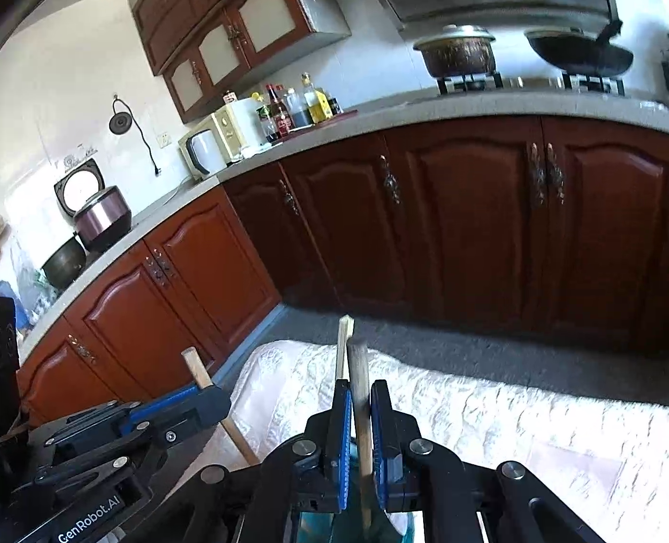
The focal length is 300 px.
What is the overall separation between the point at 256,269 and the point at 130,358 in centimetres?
70.7

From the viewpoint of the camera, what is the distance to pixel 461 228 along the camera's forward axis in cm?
75.7

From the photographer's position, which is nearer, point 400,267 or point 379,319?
point 400,267

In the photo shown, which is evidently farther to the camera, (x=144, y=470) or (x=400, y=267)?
(x=400, y=267)

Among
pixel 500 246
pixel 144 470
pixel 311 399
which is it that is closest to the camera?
pixel 144 470

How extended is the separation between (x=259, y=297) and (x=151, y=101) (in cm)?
138.7

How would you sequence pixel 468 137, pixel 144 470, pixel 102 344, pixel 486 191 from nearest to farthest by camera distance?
pixel 144 470 → pixel 468 137 → pixel 486 191 → pixel 102 344

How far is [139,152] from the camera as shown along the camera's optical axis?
1319 mm

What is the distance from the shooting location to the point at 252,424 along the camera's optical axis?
0.33 metres

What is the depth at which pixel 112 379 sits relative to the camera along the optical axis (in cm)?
84.0

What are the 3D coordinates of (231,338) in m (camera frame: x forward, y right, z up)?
(1.292, -0.480, -0.300)

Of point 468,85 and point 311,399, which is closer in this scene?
point 311,399

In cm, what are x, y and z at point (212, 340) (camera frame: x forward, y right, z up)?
(121.0, -54.2, -28.9)

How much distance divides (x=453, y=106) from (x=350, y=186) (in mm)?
404

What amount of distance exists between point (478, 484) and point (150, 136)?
6.288 ft

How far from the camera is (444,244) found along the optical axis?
32.29 inches

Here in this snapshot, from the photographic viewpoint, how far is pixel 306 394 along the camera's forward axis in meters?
0.33

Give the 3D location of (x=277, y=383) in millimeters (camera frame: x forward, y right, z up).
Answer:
(357, -75, -141)

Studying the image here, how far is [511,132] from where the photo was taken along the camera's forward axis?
0.53m

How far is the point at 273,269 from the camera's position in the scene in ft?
4.59

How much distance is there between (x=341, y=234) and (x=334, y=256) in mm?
118

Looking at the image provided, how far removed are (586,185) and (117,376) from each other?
1570 mm

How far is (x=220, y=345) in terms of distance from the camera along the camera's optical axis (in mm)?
1239
